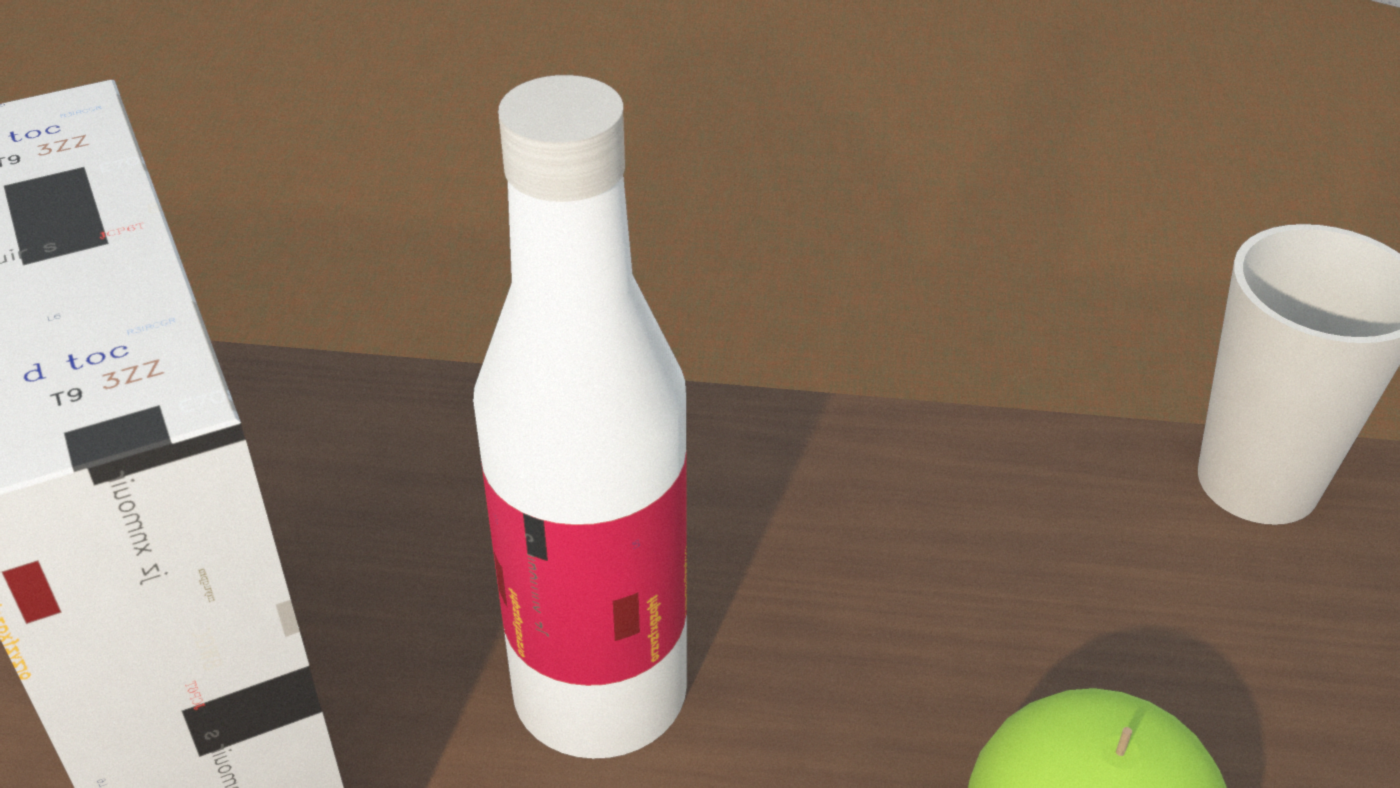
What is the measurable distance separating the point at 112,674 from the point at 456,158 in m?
1.87

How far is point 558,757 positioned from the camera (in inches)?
19.67

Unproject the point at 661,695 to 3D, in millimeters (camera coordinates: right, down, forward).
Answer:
(-13, 98, 492)

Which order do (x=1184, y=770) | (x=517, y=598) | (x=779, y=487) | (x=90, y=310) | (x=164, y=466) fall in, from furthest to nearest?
1. (x=779, y=487)
2. (x=517, y=598)
3. (x=1184, y=770)
4. (x=90, y=310)
5. (x=164, y=466)

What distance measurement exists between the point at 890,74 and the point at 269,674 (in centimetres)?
207.9

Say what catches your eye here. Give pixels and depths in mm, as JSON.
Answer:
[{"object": "cup", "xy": [1296, 372], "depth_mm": 518}]

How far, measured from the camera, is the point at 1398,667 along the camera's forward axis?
0.53 m

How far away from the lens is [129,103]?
2267mm

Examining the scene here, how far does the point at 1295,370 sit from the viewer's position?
0.52 meters

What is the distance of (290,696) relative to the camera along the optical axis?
0.39m

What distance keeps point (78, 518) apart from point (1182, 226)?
1.92 m

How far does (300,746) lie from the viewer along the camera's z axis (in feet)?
1.32

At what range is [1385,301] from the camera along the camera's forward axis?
0.54 metres

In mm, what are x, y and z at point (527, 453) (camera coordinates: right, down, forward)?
(-47, 16, 407)

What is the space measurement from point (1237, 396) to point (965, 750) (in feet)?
0.54

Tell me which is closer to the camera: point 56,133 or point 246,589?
point 246,589

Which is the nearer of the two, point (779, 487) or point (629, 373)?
point (629, 373)

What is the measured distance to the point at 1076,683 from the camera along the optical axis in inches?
20.57
